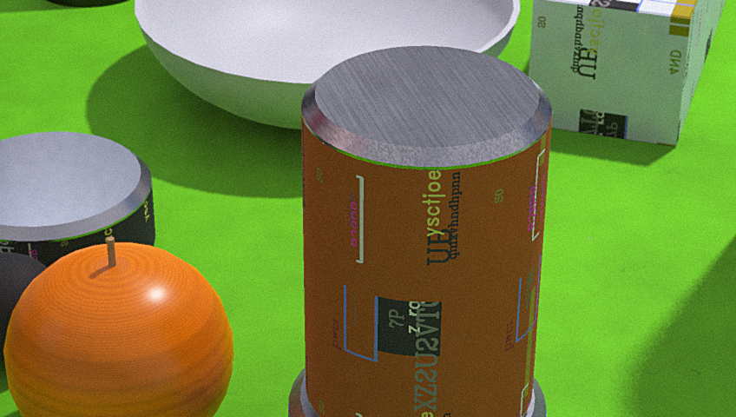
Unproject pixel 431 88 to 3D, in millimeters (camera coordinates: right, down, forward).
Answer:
(19, -36, 491)

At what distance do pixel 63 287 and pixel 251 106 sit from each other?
21.1cm

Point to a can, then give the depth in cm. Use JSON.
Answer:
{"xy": [423, 234], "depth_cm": 46.9}

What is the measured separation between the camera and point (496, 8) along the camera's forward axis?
81.1 centimetres

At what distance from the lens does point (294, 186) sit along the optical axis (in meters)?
0.73

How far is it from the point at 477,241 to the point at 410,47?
0.07 metres

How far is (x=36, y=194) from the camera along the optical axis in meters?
0.65

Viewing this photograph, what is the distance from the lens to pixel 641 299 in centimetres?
65.5

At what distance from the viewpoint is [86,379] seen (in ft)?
1.72

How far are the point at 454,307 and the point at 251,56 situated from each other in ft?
1.23

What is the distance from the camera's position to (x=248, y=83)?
71.8 centimetres

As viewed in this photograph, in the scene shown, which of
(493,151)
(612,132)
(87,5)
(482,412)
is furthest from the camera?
(87,5)

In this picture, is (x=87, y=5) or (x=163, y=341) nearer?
(x=163, y=341)

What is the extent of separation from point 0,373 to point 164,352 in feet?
0.36

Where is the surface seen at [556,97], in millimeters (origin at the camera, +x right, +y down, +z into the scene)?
(88, -51, 769)

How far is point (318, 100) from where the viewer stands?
48.3 cm

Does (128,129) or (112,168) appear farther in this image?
(128,129)

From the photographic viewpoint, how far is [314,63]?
82.8 cm
